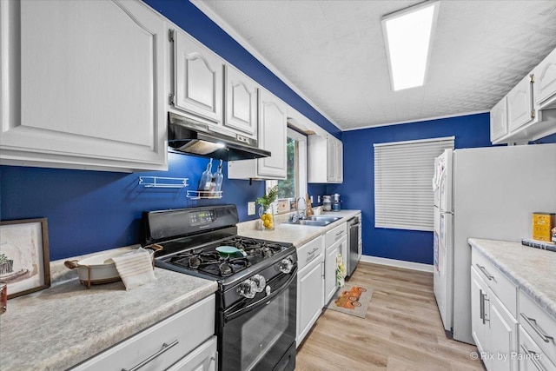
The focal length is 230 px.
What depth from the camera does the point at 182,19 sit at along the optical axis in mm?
1456

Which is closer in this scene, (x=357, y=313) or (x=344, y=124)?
(x=357, y=313)

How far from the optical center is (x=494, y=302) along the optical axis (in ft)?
4.61

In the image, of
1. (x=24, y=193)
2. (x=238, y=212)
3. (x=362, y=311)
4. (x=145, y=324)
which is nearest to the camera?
(x=145, y=324)

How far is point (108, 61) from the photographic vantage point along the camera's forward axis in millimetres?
885

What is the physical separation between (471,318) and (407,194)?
223 cm

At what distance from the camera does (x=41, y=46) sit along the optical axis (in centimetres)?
71

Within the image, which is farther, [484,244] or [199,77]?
[484,244]

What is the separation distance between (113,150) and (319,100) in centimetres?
267

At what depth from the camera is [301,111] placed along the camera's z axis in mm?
2922

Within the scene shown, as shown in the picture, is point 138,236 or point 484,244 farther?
point 484,244

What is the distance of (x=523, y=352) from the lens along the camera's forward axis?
42.2 inches

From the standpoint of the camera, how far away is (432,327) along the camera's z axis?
7.02 ft

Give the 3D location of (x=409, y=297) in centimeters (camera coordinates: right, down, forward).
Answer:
(155, 132, 272)

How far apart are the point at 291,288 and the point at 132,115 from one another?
1.31 meters

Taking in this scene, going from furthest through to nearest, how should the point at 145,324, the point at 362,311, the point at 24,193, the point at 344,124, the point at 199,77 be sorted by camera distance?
the point at 344,124, the point at 362,311, the point at 199,77, the point at 24,193, the point at 145,324

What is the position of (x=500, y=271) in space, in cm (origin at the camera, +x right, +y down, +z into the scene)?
(126, 48, 130)

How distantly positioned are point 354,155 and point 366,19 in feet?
9.50

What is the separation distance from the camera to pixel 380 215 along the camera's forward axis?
405 centimetres

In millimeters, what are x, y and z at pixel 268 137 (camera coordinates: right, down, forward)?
(-75, -392, 1893)

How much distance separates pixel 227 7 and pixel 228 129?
84cm

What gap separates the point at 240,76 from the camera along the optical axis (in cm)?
155

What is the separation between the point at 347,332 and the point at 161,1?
9.20 ft
